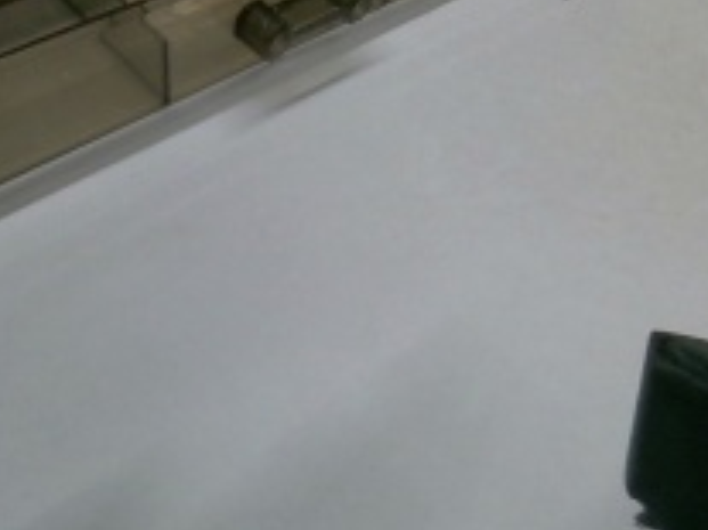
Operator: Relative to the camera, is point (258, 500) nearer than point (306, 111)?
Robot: yes
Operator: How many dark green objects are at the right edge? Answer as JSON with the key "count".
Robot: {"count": 1}
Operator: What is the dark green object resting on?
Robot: A plain white surface
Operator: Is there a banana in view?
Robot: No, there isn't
